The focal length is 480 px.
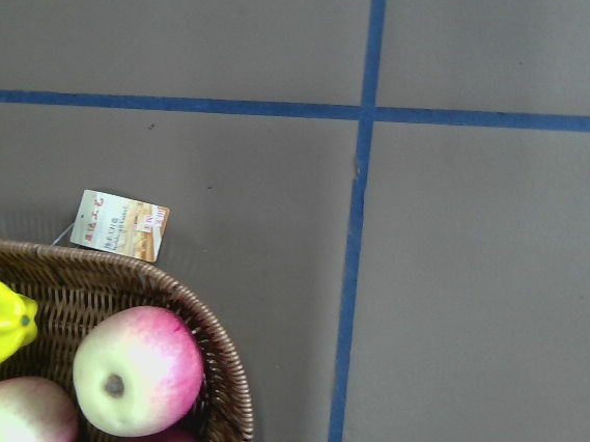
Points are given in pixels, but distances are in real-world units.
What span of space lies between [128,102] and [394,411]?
11.71 inches

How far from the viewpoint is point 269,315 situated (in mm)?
350

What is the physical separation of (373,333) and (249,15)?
0.795 feet

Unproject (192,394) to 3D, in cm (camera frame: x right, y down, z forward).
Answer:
(-6.5, 11.0, 30.3)

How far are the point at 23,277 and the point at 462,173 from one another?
13.00 inches

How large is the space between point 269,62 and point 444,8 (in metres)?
0.123

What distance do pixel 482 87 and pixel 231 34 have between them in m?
0.177

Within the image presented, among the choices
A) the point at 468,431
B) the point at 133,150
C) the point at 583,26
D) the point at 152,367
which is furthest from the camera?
the point at 133,150

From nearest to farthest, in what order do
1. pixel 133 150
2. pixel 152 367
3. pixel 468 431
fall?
pixel 152 367, pixel 468 431, pixel 133 150

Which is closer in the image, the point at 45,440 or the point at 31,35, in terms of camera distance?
the point at 45,440

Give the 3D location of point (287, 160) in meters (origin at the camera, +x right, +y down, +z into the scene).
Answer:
(-0.005, -0.043, 0.341)

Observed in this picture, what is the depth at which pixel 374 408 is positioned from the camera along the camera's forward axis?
0.342 meters

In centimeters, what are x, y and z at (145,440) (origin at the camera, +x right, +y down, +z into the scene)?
(-9.8, 14.4, 31.4)

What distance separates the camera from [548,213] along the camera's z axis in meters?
0.317

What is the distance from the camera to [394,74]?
327 mm

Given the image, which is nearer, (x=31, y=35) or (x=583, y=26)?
(x=583, y=26)

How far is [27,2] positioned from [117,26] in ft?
0.262

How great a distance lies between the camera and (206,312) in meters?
0.311

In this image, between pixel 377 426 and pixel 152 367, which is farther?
pixel 377 426

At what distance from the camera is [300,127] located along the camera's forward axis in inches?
13.33

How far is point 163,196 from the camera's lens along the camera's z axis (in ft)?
1.172

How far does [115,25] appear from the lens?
35.7 centimetres

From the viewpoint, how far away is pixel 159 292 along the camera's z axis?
0.336 m
